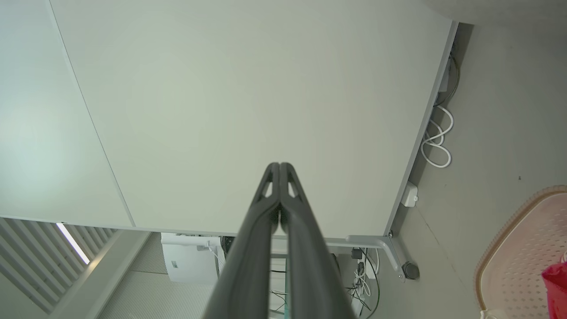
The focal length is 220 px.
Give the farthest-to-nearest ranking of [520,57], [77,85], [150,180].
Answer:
[150,180], [77,85], [520,57]

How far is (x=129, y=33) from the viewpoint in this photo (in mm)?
596

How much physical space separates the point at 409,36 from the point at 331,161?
44.0 cm

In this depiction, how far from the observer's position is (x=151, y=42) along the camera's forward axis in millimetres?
608

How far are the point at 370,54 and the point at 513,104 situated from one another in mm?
360

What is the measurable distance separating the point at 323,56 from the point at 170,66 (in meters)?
0.455

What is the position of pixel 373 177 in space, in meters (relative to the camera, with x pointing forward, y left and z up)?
(0.815, -0.345, -0.078)

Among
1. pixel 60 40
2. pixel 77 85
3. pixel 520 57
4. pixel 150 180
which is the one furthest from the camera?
pixel 150 180

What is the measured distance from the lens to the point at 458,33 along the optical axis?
641 mm

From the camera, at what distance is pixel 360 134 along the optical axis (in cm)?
73.3

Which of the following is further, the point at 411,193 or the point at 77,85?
the point at 411,193

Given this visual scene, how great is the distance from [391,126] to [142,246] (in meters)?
3.141

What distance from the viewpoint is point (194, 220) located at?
957 millimetres

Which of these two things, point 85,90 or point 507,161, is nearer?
point 507,161

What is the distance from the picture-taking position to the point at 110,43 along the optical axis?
0.607 m

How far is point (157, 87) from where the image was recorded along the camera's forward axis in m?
0.669

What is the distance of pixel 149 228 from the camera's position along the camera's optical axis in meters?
0.964

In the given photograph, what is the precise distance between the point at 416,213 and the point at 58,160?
4.710 feet

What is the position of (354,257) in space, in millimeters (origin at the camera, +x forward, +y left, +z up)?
(1397, -471, -660)

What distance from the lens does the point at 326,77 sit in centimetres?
64.6

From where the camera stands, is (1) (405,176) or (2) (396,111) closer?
(2) (396,111)

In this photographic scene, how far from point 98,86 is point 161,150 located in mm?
278

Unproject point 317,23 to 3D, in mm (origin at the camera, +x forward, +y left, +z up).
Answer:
(578, -95, 360)
